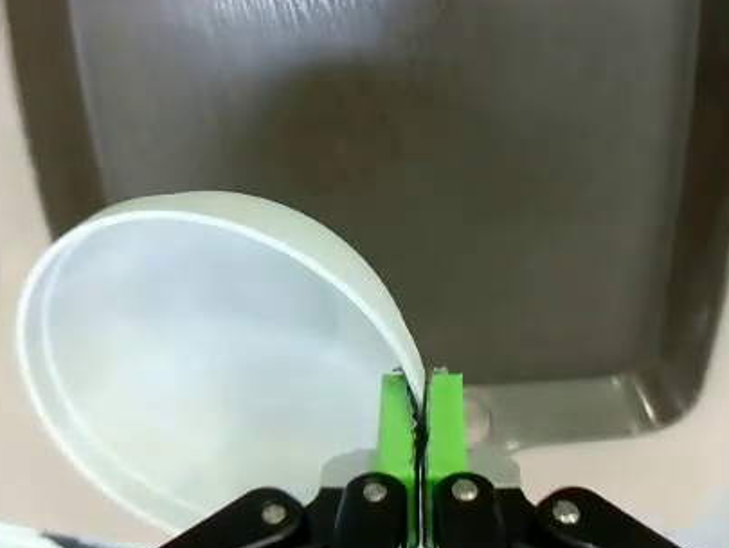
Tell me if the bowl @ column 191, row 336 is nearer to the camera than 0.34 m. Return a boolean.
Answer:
True
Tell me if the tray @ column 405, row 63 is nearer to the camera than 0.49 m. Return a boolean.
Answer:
True
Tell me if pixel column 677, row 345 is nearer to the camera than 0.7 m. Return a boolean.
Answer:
True
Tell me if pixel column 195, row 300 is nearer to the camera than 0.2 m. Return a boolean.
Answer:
True
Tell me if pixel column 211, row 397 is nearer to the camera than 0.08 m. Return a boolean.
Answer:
False
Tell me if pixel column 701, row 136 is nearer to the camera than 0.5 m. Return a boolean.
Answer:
True
